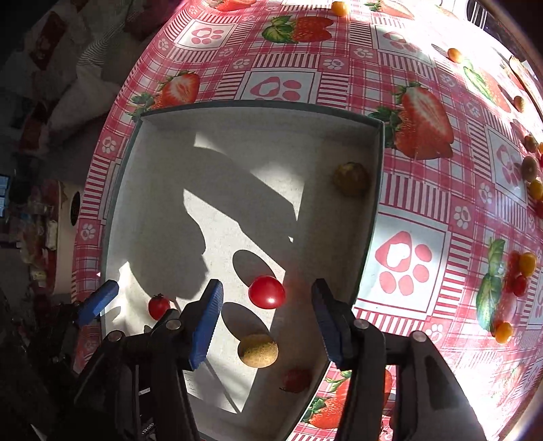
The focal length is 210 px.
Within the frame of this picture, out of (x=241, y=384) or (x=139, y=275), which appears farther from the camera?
(x=139, y=275)

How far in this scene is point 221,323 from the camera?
6.12 inches

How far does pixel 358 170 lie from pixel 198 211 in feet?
0.41

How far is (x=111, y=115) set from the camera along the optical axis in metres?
0.15

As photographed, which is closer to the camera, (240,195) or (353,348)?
(353,348)

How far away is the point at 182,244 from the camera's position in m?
0.17

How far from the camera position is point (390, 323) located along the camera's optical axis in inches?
4.84

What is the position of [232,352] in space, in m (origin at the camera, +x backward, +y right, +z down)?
(-0.151, -0.028, 0.100)

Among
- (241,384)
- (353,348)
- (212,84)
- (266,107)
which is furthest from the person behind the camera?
(212,84)

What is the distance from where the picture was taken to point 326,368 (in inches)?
4.00

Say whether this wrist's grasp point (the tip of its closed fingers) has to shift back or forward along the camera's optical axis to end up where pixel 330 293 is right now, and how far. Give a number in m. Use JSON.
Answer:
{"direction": "back", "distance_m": 0.029}

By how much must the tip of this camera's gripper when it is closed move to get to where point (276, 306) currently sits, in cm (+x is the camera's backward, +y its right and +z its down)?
(-0.1, 0.6, 1.2)

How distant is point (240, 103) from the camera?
5.12 inches

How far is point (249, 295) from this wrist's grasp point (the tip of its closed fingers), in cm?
1.4

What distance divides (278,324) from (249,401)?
90 mm

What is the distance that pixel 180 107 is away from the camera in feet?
0.48

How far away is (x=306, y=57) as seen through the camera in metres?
0.15

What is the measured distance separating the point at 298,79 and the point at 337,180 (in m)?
0.11

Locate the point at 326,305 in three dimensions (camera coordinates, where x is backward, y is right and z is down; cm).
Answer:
(-9.2, 2.9, 3.5)

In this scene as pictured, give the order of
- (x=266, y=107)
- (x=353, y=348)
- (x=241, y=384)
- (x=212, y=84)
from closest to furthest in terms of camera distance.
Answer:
(x=353, y=348), (x=266, y=107), (x=241, y=384), (x=212, y=84)

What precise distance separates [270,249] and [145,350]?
0.345ft

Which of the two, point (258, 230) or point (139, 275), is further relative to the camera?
point (139, 275)

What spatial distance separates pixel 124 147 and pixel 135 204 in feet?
0.23

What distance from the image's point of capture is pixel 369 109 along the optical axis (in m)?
0.14

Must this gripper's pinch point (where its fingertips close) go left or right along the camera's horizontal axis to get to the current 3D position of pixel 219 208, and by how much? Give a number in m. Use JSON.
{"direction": "left", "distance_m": 0.038}

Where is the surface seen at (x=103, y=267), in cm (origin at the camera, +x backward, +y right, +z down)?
(-16.1, -16.3, 3.6)

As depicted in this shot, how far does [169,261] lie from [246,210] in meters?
0.09
